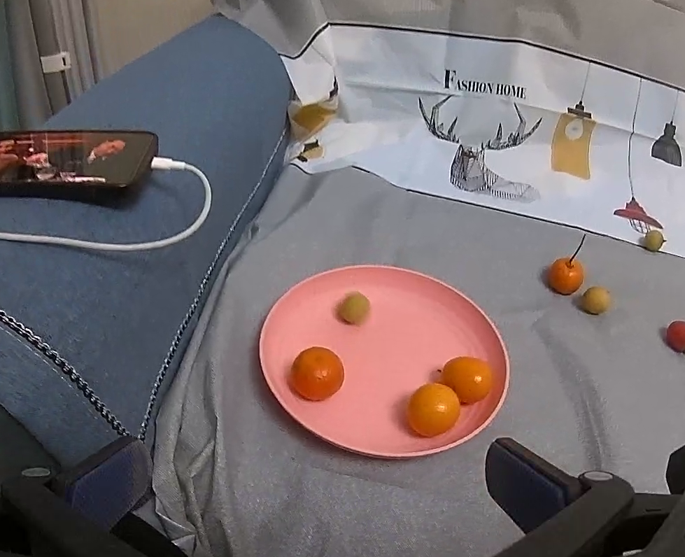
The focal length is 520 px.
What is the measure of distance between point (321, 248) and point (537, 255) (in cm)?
25.1

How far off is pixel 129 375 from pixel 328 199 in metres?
0.353

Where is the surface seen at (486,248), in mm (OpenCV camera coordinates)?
(163, -35, 574)

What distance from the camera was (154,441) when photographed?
12.93 inches

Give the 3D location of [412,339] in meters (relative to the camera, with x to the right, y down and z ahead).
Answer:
(0.061, 0.052, 0.446)

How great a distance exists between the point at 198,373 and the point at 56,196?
0.551ft

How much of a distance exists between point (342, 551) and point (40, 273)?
0.253 meters

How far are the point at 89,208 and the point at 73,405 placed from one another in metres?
0.132

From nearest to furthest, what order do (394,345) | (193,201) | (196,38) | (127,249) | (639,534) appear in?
(639,534) < (127,249) < (193,201) < (394,345) < (196,38)

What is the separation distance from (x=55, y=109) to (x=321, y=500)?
2.643 feet

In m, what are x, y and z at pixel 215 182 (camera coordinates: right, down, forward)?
(-0.111, -0.085, 0.444)

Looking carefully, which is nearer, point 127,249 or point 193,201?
point 127,249

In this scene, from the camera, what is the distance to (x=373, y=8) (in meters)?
0.674

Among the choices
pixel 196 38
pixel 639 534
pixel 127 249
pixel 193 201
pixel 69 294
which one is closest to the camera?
pixel 639 534

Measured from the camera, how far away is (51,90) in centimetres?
75.7

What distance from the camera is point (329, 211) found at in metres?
0.579

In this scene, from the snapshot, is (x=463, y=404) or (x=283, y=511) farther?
(x=463, y=404)

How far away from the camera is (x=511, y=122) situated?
714 mm

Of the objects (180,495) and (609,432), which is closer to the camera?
(180,495)

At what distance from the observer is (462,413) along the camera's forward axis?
0.385m

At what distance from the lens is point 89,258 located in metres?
0.287

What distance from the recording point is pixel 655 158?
707mm

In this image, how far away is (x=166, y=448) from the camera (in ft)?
1.059
